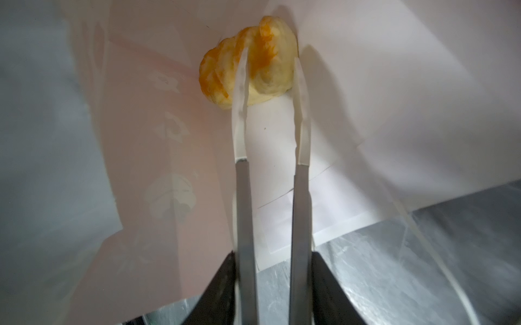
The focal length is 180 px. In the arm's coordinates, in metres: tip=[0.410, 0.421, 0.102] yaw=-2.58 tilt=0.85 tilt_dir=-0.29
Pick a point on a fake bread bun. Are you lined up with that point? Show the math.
Fake bread bun: pixel (217, 73)
Spot straight below the gripper: (270, 261)
Gap right in the image ≈ -0.073 m
Gap up in the image ≈ 0.130 m
Image right, in the arm's axes = (cos(yaw), sin(yaw)) = (cos(-2.58), sin(-2.58)) = (-0.846, -0.533)
Image up, in the arm's axes = (-sin(yaw), cos(yaw)) = (0.533, -0.846)
Move = gap right × image right + gap up × image up = -0.073 × (-0.846, -0.533) + 0.130 × (0.533, -0.846) = (0.131, -0.071) m
Target = tip + move = (0.410, 0.421) + (0.131, -0.071) = (0.541, 0.350) m
Length of the move = √(0.131² + (-0.071)²) = 0.149 m
Lined up (within 0.02 m)? 0.149 ≥ 0.02, so no
